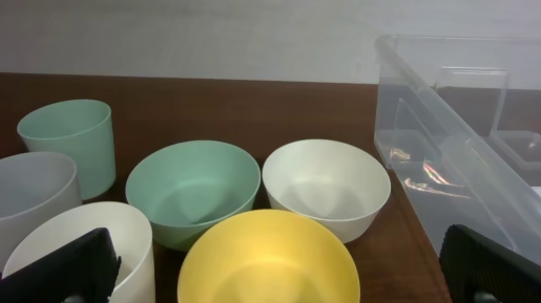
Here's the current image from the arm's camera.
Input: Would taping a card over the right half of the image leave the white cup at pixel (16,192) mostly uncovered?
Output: yes
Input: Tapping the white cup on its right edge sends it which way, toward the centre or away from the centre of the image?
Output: away from the centre
